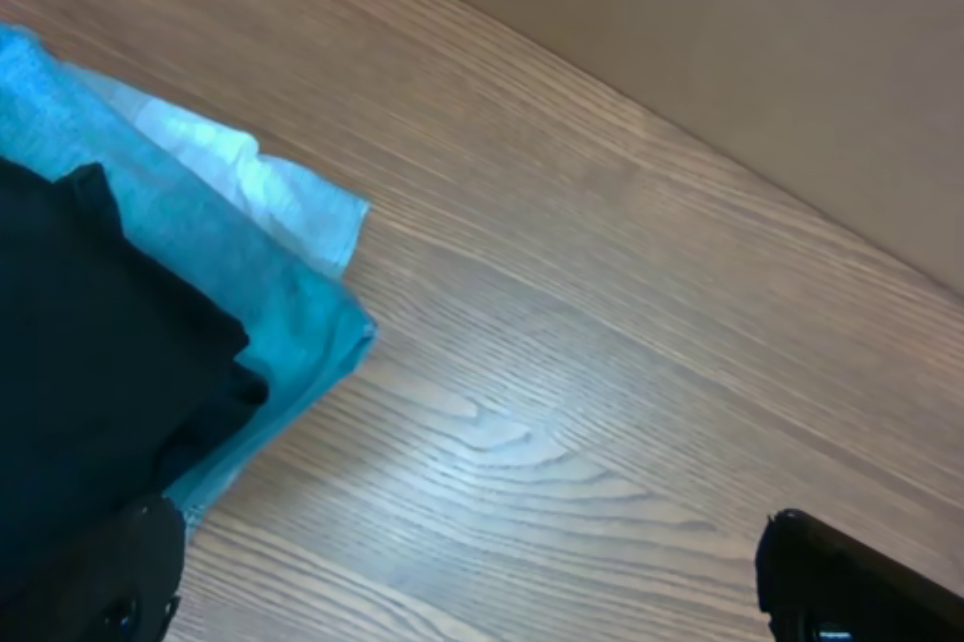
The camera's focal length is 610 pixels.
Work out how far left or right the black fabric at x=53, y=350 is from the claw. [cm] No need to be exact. 16 cm to the left.
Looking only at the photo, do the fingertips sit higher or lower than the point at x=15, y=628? Higher.
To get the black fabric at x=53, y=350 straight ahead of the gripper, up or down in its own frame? Down.
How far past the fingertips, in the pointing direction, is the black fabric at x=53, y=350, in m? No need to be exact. Approx. 0.13 m.
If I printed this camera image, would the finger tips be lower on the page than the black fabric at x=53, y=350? Yes.
